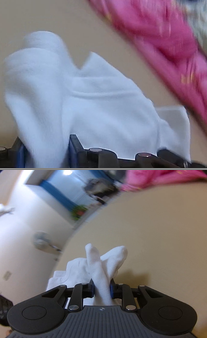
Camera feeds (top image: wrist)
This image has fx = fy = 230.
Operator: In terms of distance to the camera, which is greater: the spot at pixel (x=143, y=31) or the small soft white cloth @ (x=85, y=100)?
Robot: spot at pixel (x=143, y=31)
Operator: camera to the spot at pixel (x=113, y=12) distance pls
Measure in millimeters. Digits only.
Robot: 1052
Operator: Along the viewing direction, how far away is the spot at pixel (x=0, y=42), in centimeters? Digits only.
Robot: 45.2
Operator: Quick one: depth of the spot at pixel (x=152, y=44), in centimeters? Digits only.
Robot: 102.4
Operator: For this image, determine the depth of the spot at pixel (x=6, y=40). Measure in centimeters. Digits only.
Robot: 47.0
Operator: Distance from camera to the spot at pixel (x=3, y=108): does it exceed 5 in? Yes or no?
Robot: Yes
